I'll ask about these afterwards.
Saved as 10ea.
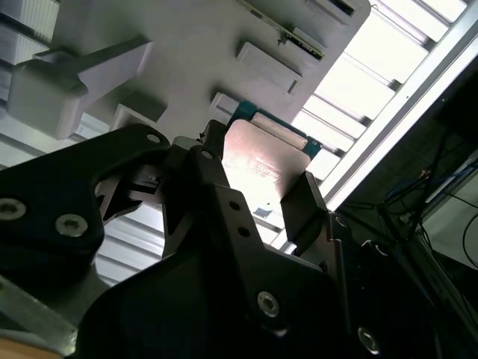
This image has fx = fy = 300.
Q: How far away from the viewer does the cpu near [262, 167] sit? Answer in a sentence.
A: Relative to the camera, the cpu near [262, 167] sits at a depth of 0.151 m.
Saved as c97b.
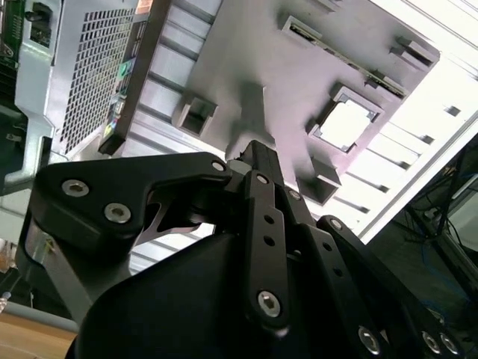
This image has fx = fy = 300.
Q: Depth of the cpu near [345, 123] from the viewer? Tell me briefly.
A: The cpu near [345, 123] is at a depth of 0.321 m.
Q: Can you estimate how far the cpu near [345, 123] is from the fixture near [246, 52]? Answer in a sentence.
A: Measured point to point, the fixture near [246, 52] and the cpu near [345, 123] are 0.130 m apart.
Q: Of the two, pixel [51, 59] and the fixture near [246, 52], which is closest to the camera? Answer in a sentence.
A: In the depth comparison of pixel [51, 59] and the fixture near [246, 52], the closer one is pixel [51, 59].
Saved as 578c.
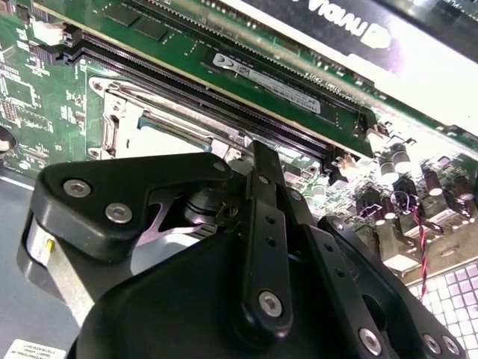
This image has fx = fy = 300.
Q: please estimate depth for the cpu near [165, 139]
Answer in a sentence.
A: From the viewpoint of this photo, the cpu near [165, 139] is 0.166 m away.
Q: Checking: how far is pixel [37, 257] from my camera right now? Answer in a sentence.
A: The distance from the camera to pixel [37, 257] comes out to 0.079 m.
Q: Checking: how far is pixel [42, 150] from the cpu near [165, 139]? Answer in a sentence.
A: The real-world distance between pixel [42, 150] and the cpu near [165, 139] is approximately 0.105 m.
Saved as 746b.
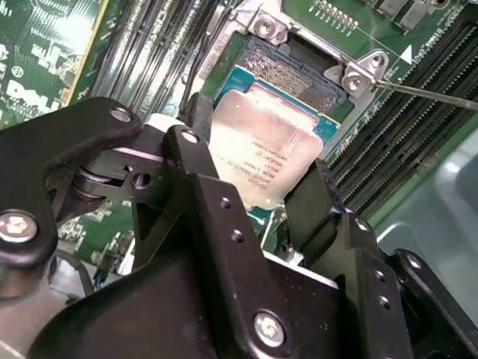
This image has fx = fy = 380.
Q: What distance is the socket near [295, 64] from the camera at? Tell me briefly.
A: The socket near [295, 64] is at a depth of 0.167 m.
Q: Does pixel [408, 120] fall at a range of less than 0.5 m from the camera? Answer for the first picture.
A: Yes
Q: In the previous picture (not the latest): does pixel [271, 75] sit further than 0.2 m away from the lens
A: No
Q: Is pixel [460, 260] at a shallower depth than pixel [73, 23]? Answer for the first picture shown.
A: No
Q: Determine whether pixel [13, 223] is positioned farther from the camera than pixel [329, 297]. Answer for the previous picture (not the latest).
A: Yes
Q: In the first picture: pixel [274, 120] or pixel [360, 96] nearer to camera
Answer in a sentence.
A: Between pixel [274, 120] and pixel [360, 96], the one that comes first in depth is pixel [274, 120].
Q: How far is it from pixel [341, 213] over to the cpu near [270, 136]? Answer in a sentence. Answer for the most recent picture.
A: In the real scene, pixel [341, 213] and the cpu near [270, 136] are separated by 0.039 m, point to point.
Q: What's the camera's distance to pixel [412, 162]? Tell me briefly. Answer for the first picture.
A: In camera coordinates, pixel [412, 162] has a depth of 1.233 m.
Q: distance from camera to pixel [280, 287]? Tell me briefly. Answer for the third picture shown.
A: The range from the camera to pixel [280, 287] is 0.070 m.
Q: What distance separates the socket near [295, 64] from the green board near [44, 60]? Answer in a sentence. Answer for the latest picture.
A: The direct distance between the socket near [295, 64] and the green board near [44, 60] works out to 0.114 m.
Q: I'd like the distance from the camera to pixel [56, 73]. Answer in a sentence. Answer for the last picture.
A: The distance from the camera to pixel [56, 73] comes out to 0.173 m.
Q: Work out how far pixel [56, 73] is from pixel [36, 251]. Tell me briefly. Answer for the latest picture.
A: Between pixel [56, 73] and pixel [36, 251], the distance is 0.137 m.
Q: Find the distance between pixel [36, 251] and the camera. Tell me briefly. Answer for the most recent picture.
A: Along the camera's viewing axis, pixel [36, 251] is 0.061 m out.
